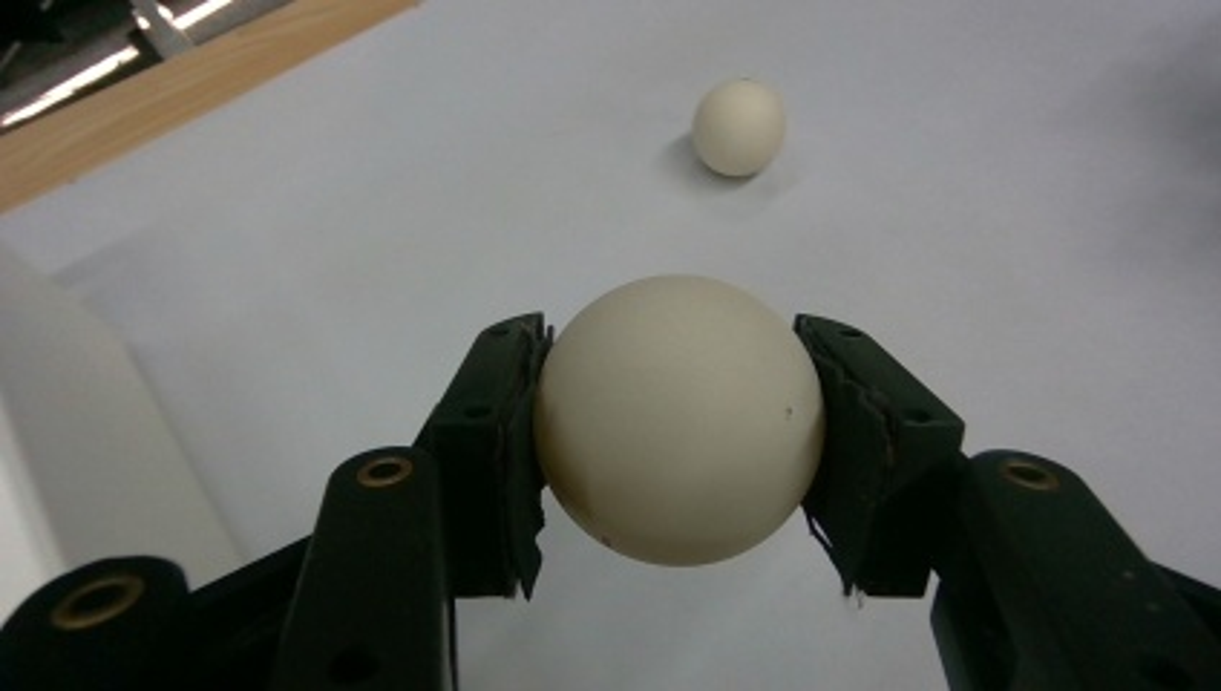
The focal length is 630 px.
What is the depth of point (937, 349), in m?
0.236
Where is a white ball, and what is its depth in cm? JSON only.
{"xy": [738, 113], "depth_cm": 25.8}
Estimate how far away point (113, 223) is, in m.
0.284
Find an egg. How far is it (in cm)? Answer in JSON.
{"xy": [681, 424], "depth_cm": 7.6}
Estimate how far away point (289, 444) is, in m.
0.225
